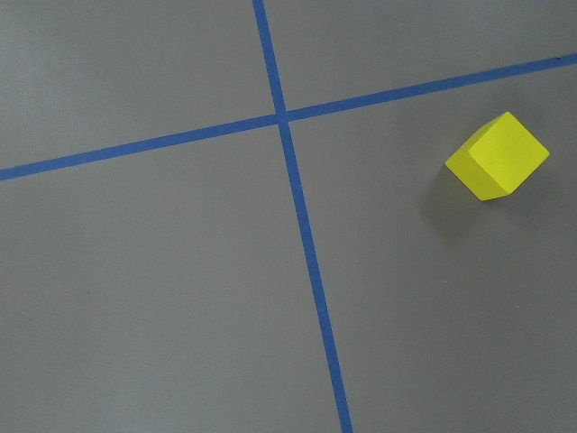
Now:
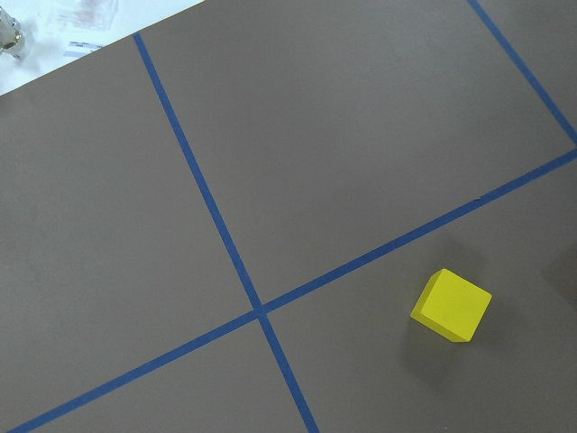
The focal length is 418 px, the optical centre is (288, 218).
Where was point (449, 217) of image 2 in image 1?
[521, 68]
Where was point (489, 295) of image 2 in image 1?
[547, 152]
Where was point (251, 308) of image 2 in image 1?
[273, 112]
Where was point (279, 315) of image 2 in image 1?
[302, 126]
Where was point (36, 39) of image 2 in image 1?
out of view
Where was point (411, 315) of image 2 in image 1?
[446, 162]
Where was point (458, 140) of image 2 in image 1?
out of view
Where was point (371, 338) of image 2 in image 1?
[396, 176]
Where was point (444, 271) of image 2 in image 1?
[507, 114]
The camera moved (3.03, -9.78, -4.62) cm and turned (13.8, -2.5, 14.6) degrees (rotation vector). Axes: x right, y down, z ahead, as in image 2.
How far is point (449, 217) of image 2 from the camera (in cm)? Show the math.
Match in image 1: (521, 68)
Lens distortion: small
Corrected for the turn = (521, 68) rotated by (-13.8, 2.5, -14.6) degrees = (497, 119)
Disparity in y = 119 − 217 = -98 px
Pixels from centre = 119 − 218 = -99 px
Depth = (focal length × move down − pixels from centre × move ahead) / disparity = (418 × (-9.78) − (-99) × (-4.62)) / (-98) = (-4088.04 − 457.38) / (-98) = -4545.42 / (-98) = 46.4 cm
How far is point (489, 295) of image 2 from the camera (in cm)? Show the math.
Match in image 1: (547, 152)
Lens distortion: small
Corrected for the turn = (547, 152) rotated by (-13.8, 2.5, -14.6) degrees = (553, 186)
Disparity in y = 186 − 295 = -109 px
Pixels from centre = 186 − 218 = -32 px
Depth = (focal length × move down − pixels from centre × move ahead) / disparity = (418 × (-9.78) − (-32) × (-4.62)) / (-109) = (-4088.04 − 147.84) / (-109) = -4235.88 / (-109) = 38.9 cm
